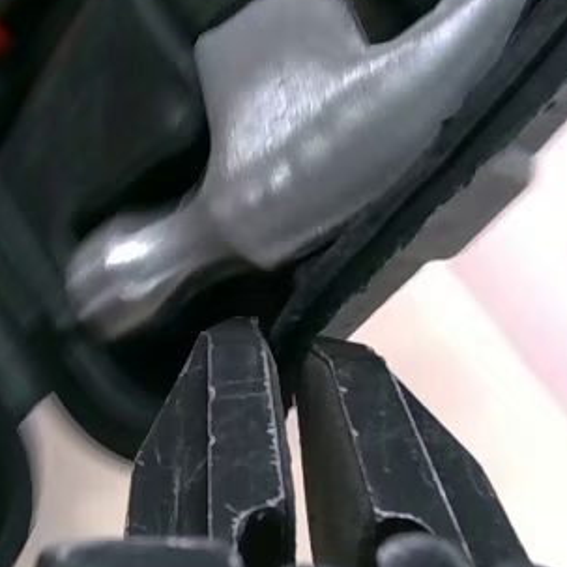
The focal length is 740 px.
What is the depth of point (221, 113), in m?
0.101
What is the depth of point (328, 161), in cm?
9.3
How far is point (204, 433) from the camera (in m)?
0.073
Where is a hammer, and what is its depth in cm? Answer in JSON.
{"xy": [348, 128], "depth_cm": 9.1}
